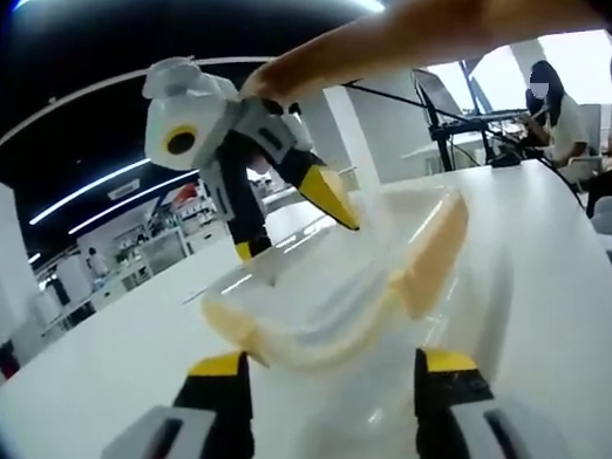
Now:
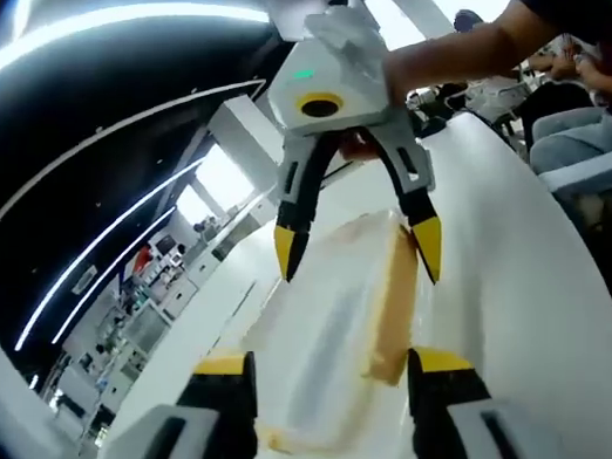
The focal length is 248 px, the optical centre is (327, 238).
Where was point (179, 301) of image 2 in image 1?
[206, 241]
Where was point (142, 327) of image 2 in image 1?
[161, 250]
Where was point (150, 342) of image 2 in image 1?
[162, 266]
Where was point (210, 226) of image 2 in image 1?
[263, 187]
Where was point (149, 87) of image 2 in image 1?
[251, 38]
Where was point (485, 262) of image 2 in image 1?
[519, 279]
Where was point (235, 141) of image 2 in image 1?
[315, 118]
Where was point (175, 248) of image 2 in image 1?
hidden
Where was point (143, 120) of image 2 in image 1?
[235, 66]
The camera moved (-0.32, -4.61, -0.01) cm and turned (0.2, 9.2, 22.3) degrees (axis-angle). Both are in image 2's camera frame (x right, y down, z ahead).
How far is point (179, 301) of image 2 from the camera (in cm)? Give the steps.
Same point in image 1: (206, 241)
Lens distortion: too large to triangulate
Depth by eye ≈ 201.0 cm
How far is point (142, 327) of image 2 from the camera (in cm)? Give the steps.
Same point in image 1: (161, 250)
Lens distortion: too large to triangulate
Depth by eye ≈ 158.4 cm
